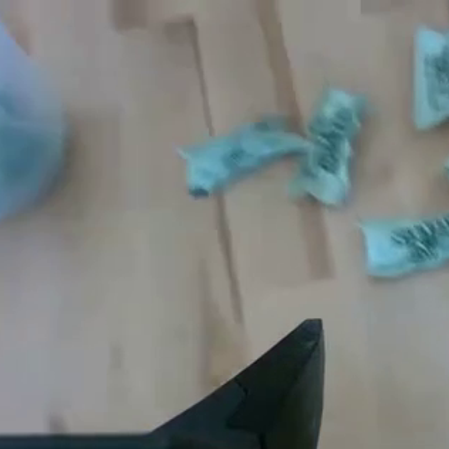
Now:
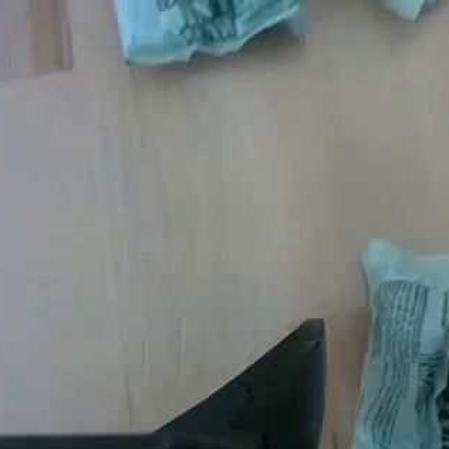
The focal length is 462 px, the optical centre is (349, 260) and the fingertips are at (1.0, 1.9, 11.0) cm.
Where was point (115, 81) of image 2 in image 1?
[361, 283]
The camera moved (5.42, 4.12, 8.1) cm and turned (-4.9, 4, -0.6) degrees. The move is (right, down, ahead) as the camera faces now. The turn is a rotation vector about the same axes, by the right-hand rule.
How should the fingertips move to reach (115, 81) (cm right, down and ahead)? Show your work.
In image 1: (361, 283)
Lens distortion: small
Corrected for the turn = (361, 283) rotated by (4.9, -4, 0.6) degrees = (329, 243)
Disparity in x = 329 - 115 = 214 px
Pixels from centre = 329 - 349 = -20 px
Depth = (focal length * move right - pixels from centre * move ahead) / disparity = (462 * 5.42 - (-20) * 8.1) / 214 = (2504.04 - (-162)) / 214 = 2666.04 / 214 = 12.5 cm
Right of the camera = (x - centre x) * depth / focal length = (115 - 349) * 12.5 / 462 = -6.3 cm
Down from the camera = (y - centre y) * depth / focal length = (81 - 260) * 12.5 / 462 = -4.8 cm
Offset = (right, down, depth) - fingertips = (-6.3, -4.8, 12.5) - (1.0, 1.9, 11.0) = (-7.3, -6.7, 1.5) cm
Is that point where the fingertips would close? no
